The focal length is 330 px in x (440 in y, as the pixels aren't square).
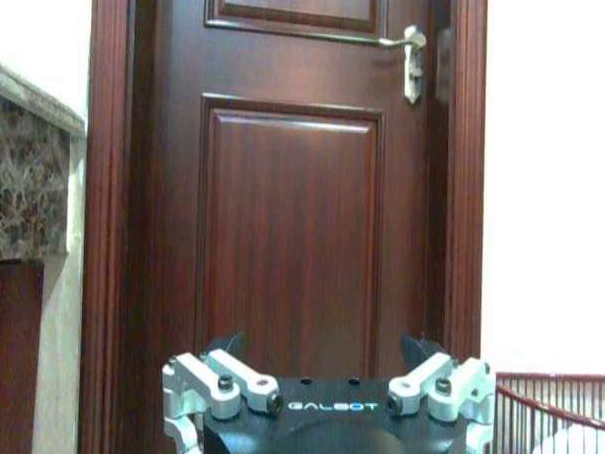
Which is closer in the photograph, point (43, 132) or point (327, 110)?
point (43, 132)

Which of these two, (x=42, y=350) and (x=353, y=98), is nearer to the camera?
(x=42, y=350)

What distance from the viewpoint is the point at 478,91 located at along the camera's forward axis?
724 millimetres

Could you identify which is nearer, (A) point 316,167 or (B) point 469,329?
(B) point 469,329

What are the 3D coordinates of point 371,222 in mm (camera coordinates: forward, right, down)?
(820, 174, -8)

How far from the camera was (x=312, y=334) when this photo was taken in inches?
31.41

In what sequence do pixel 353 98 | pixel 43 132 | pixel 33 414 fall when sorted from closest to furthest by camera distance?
pixel 43 132 → pixel 33 414 → pixel 353 98

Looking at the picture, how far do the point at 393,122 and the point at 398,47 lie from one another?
138mm

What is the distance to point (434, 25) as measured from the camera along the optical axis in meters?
0.821

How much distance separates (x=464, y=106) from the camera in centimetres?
72.6

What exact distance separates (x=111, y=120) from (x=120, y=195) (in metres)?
0.112

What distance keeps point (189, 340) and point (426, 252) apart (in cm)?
60.0

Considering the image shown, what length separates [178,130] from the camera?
77.8cm

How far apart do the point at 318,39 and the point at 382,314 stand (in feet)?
1.784

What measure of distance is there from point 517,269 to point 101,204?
0.904 meters

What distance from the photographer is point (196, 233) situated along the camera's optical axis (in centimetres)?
77.6

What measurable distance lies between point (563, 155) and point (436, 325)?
431mm

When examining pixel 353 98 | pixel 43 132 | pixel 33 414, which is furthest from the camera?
pixel 353 98

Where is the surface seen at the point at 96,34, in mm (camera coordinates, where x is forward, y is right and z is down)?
(653, -410, -287)

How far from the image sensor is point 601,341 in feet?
2.476

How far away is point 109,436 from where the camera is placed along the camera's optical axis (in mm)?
632

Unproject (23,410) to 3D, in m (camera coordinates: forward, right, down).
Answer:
(0.615, -0.528, 0.261)

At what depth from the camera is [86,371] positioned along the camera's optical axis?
0.631 metres
